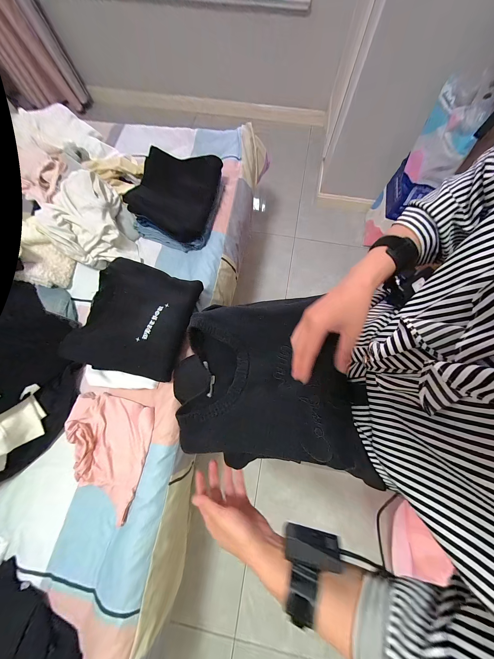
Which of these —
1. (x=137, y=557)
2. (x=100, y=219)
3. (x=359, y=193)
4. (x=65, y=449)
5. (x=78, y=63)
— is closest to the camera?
(x=137, y=557)

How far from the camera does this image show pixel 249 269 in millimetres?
1100

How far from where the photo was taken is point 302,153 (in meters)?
1.18

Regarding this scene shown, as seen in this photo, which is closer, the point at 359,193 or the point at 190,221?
the point at 190,221

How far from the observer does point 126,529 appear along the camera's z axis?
17.78 inches

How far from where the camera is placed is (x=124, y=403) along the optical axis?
546 mm

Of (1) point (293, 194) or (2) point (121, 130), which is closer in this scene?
(2) point (121, 130)

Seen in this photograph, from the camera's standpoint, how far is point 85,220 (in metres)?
0.63

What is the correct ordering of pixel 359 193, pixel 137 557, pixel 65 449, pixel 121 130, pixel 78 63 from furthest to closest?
pixel 78 63 > pixel 359 193 > pixel 121 130 > pixel 65 449 > pixel 137 557

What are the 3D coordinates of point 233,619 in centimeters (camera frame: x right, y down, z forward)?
(-4.7, 98.5, 72.9)

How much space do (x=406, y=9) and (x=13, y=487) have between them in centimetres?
140.0

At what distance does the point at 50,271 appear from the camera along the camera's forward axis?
0.64 m

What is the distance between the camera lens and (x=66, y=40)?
1408 mm

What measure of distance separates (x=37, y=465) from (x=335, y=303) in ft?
2.47

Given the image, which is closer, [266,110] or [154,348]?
[154,348]

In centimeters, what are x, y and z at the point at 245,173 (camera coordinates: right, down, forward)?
(-0.5, -56.5, 77.6)

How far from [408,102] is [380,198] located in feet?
1.08

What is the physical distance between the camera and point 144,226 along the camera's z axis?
0.71 metres

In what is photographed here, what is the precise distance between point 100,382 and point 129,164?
0.75 meters

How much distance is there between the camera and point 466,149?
694 millimetres

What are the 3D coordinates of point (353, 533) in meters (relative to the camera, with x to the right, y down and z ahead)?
(0.367, 0.703, 0.740)

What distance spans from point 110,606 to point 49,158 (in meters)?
1.24

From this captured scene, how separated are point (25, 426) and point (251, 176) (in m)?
1.00
